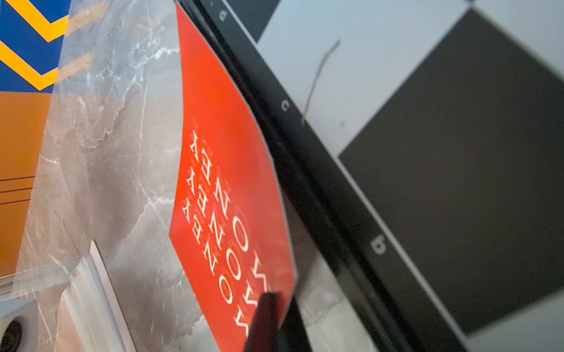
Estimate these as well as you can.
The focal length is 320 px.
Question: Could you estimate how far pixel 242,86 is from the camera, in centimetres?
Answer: Approximately 9.2 cm.

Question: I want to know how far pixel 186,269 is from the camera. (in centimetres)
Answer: It's 18.9 cm away.

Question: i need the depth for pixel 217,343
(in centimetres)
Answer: It's roughly 17.3 cm from the lens.

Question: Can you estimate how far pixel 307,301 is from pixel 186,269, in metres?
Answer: I get 0.083 m.

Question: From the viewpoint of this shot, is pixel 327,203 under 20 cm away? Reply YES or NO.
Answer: YES

